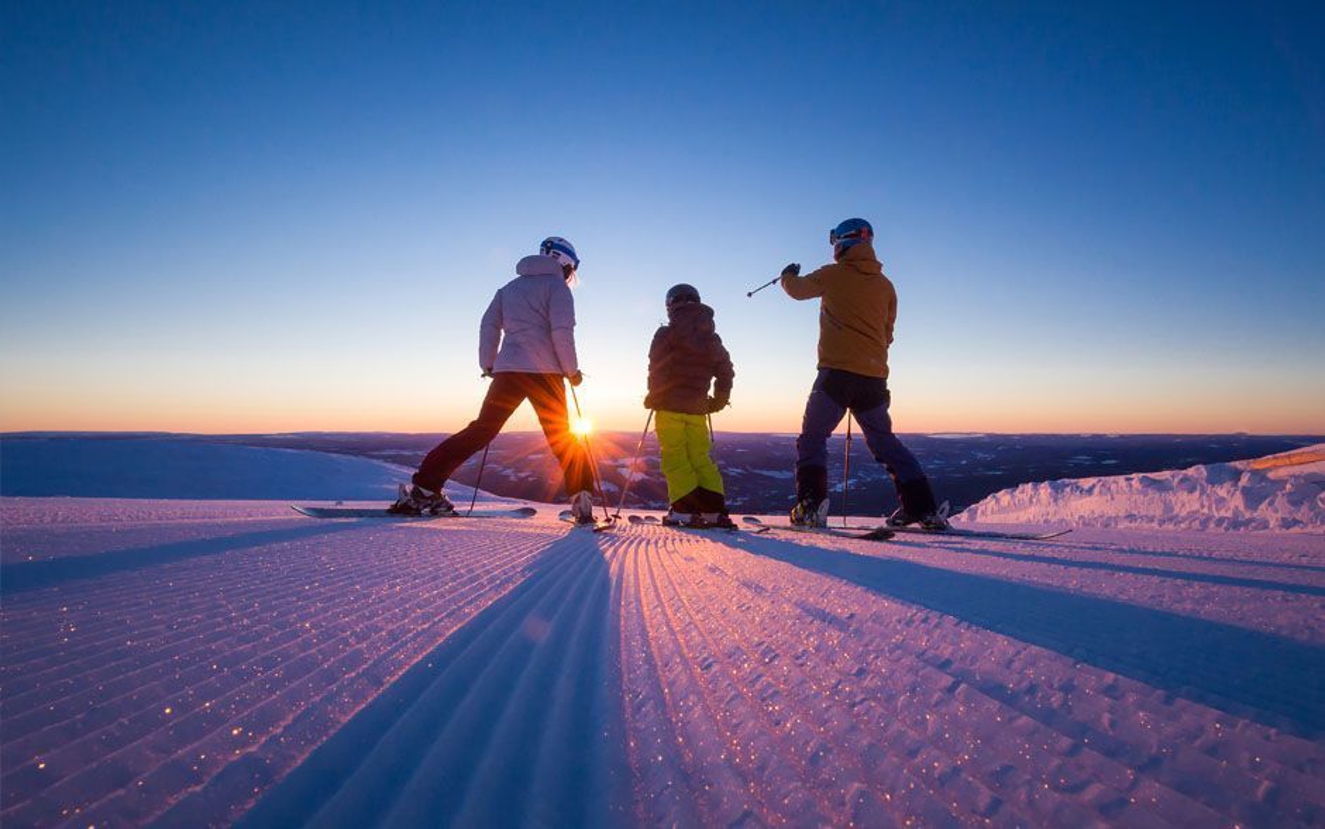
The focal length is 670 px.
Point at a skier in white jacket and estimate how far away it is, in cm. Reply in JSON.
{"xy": [520, 377], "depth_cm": 405.5}
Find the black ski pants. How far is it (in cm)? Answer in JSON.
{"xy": [498, 418], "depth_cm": 400.5}
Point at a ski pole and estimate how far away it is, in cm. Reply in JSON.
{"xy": [591, 458], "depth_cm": 417.6}
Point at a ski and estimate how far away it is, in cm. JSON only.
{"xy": [395, 515], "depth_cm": 375.4}
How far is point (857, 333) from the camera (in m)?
3.810
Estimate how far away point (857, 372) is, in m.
3.781
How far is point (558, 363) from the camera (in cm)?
410.5
